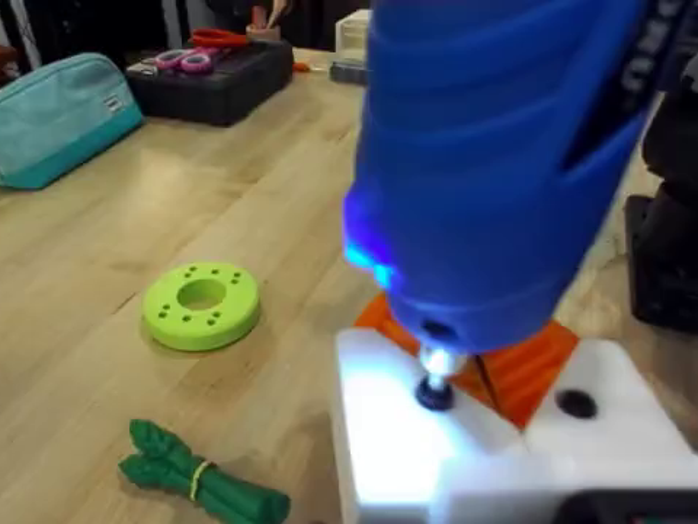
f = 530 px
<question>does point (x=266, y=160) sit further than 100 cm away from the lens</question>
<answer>no</answer>
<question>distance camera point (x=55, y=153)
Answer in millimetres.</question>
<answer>approx. 594 mm</answer>
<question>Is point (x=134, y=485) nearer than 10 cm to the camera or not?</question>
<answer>no</answer>
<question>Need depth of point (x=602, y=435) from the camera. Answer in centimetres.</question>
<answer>approx. 8.3 cm</answer>
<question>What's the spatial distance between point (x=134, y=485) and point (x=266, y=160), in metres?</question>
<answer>approx. 0.432 m</answer>
